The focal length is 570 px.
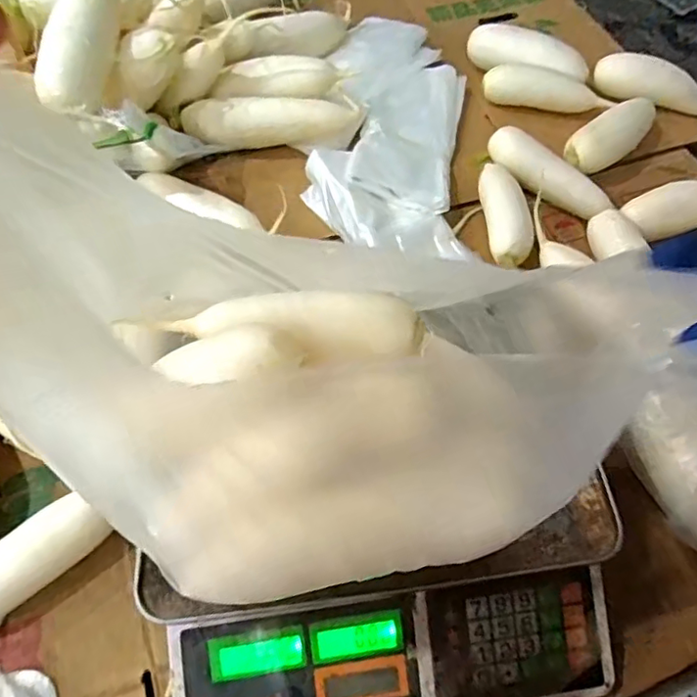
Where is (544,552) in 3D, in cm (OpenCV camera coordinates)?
(13.9, 14.3, 38.5)

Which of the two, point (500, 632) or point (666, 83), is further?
point (666, 83)

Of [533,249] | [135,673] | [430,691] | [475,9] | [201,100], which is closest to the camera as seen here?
[430,691]

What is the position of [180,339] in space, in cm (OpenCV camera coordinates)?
(-10.7, -0.6, 38.4)

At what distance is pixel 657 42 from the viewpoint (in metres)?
0.903

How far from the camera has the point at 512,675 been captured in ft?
1.330

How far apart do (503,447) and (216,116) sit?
1.933 feet

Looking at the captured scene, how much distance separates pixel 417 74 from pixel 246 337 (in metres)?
0.649

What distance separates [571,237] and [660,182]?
0.159 m

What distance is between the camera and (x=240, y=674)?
1.323 feet

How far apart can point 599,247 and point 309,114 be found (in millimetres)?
386

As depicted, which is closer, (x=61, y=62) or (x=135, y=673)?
(x=135, y=673)

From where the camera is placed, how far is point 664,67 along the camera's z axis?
0.747 metres

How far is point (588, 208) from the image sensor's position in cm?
64.9

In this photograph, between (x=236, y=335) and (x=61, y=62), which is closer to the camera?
(x=236, y=335)

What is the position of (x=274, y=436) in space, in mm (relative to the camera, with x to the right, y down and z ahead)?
(-38, 48, 313)

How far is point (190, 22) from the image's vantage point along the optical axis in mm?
722

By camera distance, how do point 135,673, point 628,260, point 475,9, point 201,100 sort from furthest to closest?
point 475,9
point 201,100
point 135,673
point 628,260

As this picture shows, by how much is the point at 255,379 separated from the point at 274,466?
0.157 ft

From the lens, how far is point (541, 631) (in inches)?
16.01

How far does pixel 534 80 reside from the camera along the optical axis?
748 millimetres

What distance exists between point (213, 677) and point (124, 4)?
67.7 centimetres

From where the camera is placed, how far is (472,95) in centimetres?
80.9
